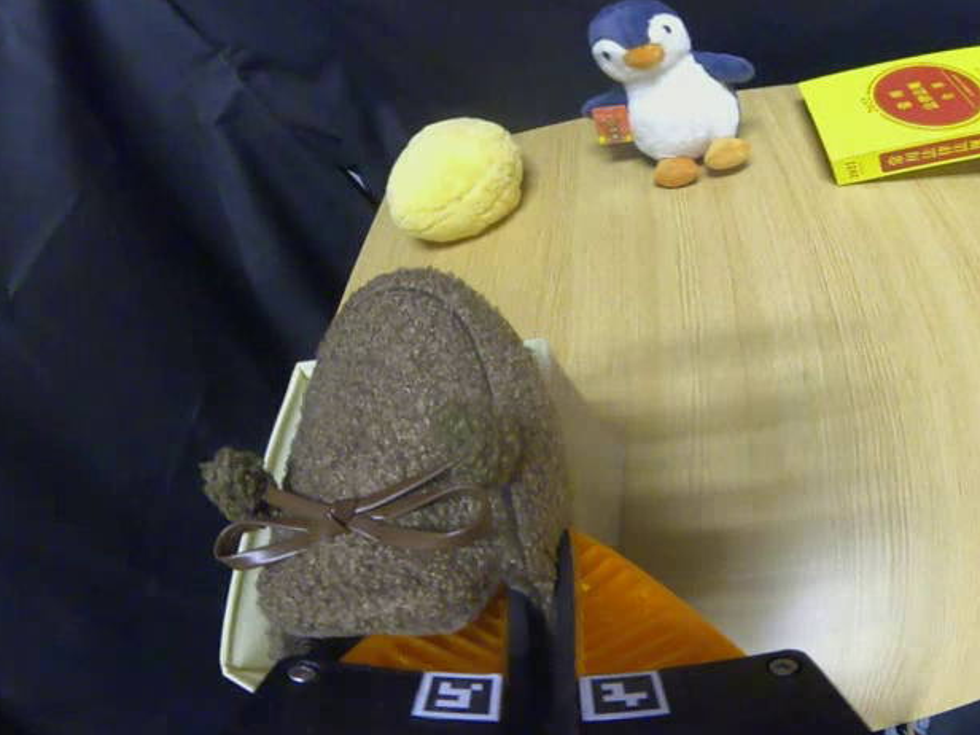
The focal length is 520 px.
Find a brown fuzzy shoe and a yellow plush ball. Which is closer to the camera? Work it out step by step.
Brown fuzzy shoe: pixel (420, 455), depth ≈ 12.8 cm
Yellow plush ball: pixel (455, 180), depth ≈ 52.9 cm
Depths: 12.8 < 52.9
Closer: brown fuzzy shoe
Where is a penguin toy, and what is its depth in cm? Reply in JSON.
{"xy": [672, 94], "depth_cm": 46.5}
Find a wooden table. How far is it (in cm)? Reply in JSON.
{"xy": [858, 400], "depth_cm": 33.9}
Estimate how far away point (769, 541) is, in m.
0.308
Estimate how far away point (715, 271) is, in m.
0.453
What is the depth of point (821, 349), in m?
0.372
